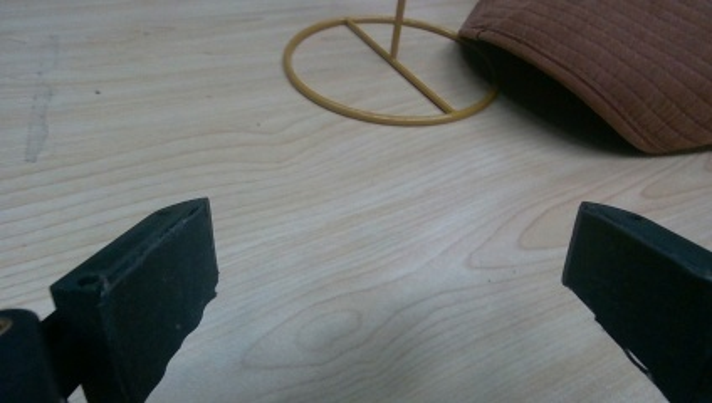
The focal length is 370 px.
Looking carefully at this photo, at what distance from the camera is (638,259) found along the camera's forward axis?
0.07 meters

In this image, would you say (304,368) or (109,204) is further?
(109,204)

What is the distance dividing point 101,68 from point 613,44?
320mm

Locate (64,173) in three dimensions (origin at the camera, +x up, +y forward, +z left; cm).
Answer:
(1.4, 17.8, 14.3)

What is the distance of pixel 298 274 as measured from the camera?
148 mm

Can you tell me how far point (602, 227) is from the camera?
8.1cm

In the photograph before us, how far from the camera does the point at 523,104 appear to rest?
0.813ft

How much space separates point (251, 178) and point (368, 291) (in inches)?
3.30

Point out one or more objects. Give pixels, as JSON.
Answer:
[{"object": "yellow wire stand", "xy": [390, 71]}]

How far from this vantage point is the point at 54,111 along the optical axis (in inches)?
8.28

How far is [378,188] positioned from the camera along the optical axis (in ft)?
0.60

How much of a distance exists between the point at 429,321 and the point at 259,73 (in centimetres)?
20.2

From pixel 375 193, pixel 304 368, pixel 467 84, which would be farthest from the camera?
pixel 467 84

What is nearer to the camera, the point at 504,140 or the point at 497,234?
the point at 497,234

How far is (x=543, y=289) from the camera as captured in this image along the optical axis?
150mm

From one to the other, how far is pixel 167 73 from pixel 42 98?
71 mm

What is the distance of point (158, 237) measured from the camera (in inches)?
2.74

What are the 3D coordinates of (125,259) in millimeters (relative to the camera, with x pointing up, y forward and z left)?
(-10, 62, 40)
